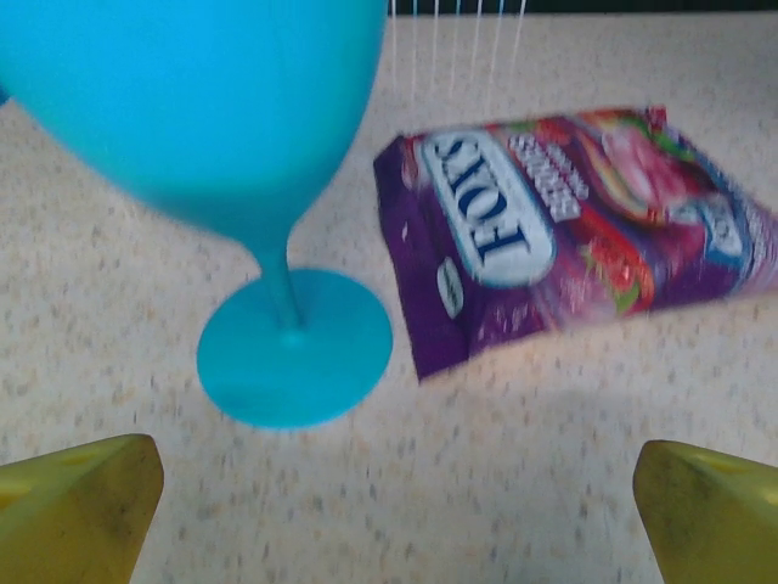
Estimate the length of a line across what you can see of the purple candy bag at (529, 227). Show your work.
True size ≈ 15.1 cm
Edges: (393, 261), (730, 179)
Size in pixels = √((730 - 393)² + (261 - 179)²) = 347 px
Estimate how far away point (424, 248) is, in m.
0.200
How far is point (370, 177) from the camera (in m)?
0.255
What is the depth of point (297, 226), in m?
0.229
